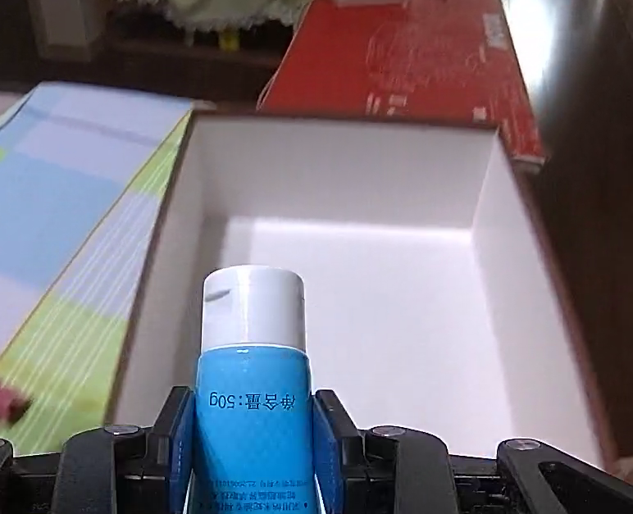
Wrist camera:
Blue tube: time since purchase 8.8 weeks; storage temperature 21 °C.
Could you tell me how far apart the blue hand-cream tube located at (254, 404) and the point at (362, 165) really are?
38.4 cm
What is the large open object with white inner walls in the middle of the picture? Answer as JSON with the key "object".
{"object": "box"}
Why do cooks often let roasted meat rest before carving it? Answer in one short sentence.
Resting helps the meat hold on to its juices when it is cut.
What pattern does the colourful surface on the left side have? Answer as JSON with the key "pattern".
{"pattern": "checks and stripes"}
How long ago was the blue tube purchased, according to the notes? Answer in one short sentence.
The blue tube was purchased 8.8 weeks ago.
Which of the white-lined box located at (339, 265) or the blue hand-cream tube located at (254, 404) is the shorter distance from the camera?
the blue hand-cream tube
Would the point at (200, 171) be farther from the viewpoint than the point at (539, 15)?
no
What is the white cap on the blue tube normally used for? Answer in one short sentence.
It closes the tube so the contents don't leak or dry out.
